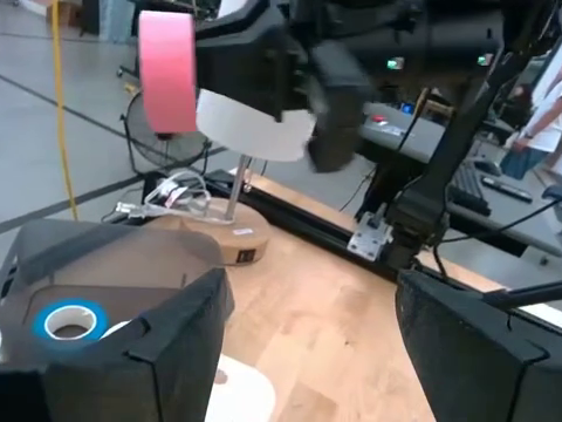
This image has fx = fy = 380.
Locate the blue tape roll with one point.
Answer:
72,322
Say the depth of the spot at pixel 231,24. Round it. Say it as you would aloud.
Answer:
Twenty-two centimetres
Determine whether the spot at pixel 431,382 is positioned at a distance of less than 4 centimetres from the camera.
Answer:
No
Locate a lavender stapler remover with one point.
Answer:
No lavender stapler remover visible
